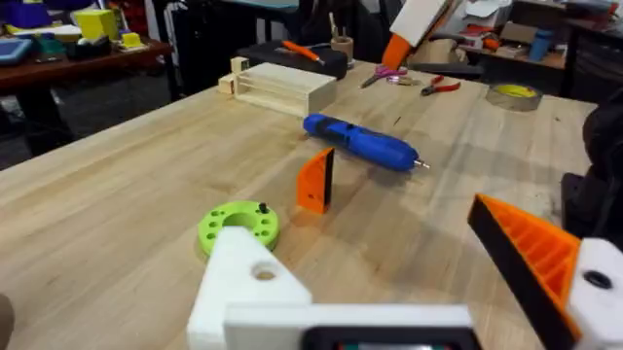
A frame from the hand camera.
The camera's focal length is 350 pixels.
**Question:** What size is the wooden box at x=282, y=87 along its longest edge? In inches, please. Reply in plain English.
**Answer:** At its longest, the wooden box at x=282, y=87 measures roughly 8.3in.

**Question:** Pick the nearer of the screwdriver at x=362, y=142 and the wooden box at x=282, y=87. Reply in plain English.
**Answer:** Of the screwdriver at x=362, y=142 and the wooden box at x=282, y=87, the one in front from the camera's view is the screwdriver.

